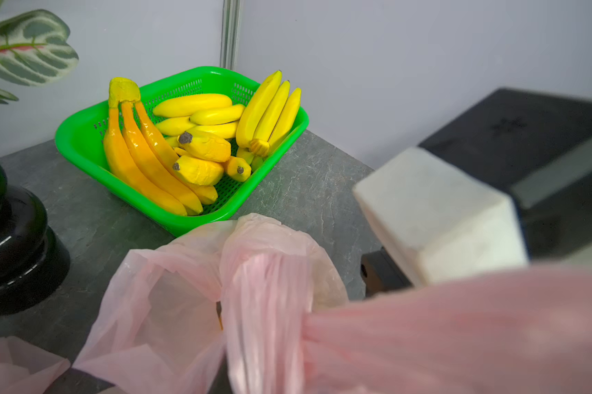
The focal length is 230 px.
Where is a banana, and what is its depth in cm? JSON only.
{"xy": [266, 92], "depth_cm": 44.6}
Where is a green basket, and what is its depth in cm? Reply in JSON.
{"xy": [79, 135], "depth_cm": 32.5}
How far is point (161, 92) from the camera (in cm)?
43.0
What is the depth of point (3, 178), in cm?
19.8
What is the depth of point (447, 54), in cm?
45.9
